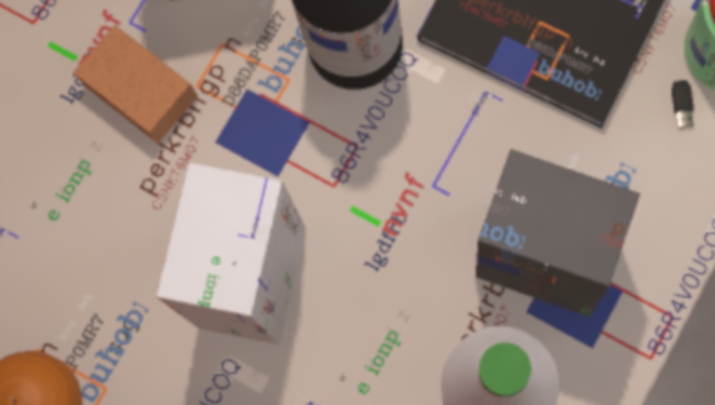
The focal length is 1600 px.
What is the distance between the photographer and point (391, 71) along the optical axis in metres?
1.26

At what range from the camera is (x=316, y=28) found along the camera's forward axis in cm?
111.8

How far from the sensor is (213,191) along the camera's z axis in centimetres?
107.2

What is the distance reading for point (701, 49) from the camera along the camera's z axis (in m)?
1.19

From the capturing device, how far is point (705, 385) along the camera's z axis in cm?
193.2

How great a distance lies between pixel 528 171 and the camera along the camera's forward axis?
107.4 centimetres

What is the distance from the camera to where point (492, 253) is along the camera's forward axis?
43.08 inches

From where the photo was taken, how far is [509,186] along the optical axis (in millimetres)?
1073

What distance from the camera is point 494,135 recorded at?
4.097 feet
